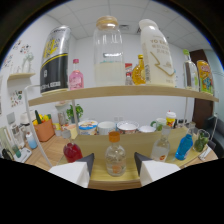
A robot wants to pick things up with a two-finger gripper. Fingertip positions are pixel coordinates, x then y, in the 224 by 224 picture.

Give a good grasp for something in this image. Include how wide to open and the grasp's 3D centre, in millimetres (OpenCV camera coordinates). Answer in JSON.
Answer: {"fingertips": [[100, 151], [130, 149]], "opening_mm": 49, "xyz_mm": [5, 63, 134]}

